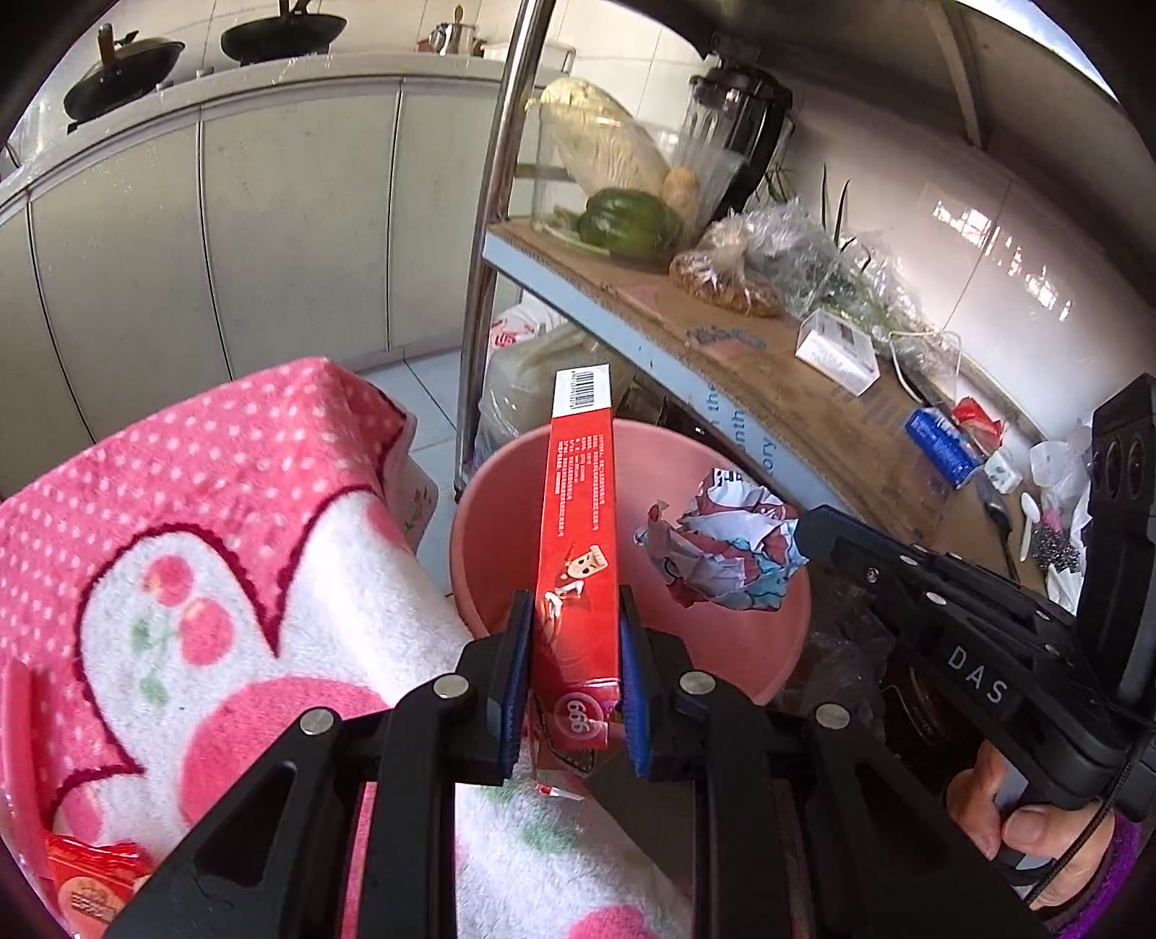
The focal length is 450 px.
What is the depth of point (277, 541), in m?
0.168
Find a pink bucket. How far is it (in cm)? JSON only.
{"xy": [752, 650], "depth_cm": 25.5}
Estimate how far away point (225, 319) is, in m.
0.644
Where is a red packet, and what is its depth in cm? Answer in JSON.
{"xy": [576, 650], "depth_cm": 10.4}
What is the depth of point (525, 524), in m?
0.326
